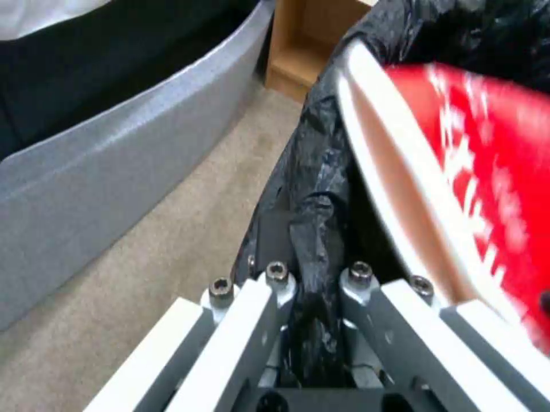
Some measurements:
**Question:** Which has the larger depth value, the point at (183, 357) or the point at (246, 22)?
**Answer:** The point at (246, 22).

**Question:** Give me the range from the camera to the point at (13, 181). In centimetres, please.
**Answer:** 33.2 cm.

**Question:** I need to know which is nearer the camera, the point at (521, 41) or the point at (261, 294).
**Answer:** The point at (261, 294).

